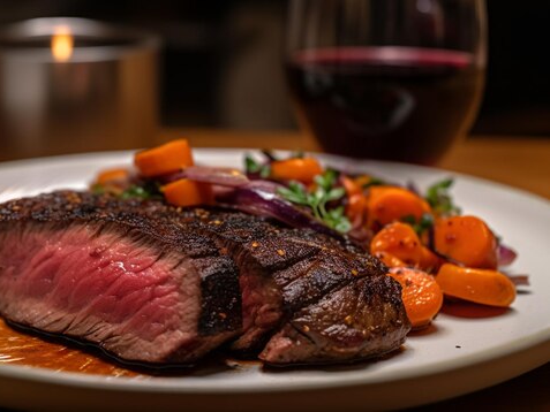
Euclidean distance the spot at pixel (382, 5) to the metal pot at (59, 89) = 16.2 cm
camera range to the orange carrot piece at (476, 284) = 46.9 cm
distance from the green herb garnish at (319, 199) to the orange carrot piece at (476, 284) = 6.7 cm
distance from camera to the green herb garnish at (319, 199) = 50.5 cm
the sliced red onion at (272, 208) depth = 48.8 cm
